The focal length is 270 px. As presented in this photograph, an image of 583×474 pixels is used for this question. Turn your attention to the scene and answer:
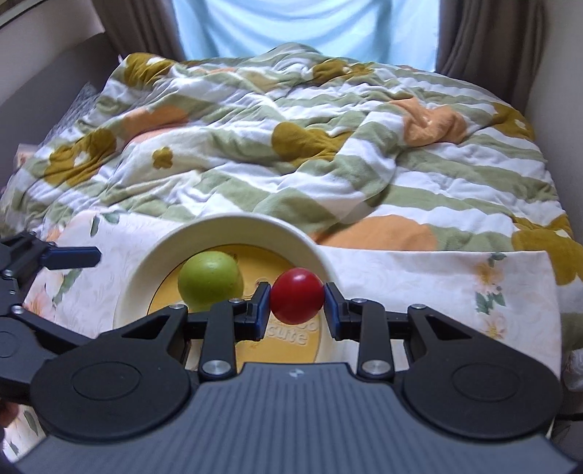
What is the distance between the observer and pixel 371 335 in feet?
0.241

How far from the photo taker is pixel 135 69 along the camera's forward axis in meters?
0.779

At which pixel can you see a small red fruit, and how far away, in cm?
(297,295), 12.5 cm

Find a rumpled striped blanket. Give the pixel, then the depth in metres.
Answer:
[291,146], 0.575 metres

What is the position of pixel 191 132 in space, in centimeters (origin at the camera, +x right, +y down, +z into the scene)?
(-26.7, -23.6, 63.8)

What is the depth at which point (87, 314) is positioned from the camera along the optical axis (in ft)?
0.746

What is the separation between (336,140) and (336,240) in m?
0.297

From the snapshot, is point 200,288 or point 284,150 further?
point 284,150

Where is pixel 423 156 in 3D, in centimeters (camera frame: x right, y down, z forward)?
(30.6, -16.2, 58.1)

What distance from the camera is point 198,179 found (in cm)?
60.5

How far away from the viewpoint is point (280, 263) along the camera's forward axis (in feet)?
0.779

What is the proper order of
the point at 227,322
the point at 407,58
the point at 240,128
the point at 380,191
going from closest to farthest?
1. the point at 227,322
2. the point at 380,191
3. the point at 240,128
4. the point at 407,58

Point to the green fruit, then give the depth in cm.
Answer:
(210, 280), 18.9 cm

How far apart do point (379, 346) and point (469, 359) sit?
0.025 m

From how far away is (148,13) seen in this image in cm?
88.2

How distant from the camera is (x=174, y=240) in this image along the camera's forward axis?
0.781 feet

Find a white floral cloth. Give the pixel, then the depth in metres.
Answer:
[437,276], 0.225 metres

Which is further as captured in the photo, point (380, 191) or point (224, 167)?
point (224, 167)

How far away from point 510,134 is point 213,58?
1.213 m

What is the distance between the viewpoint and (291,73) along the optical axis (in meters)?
0.825

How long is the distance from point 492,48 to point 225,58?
1172 millimetres
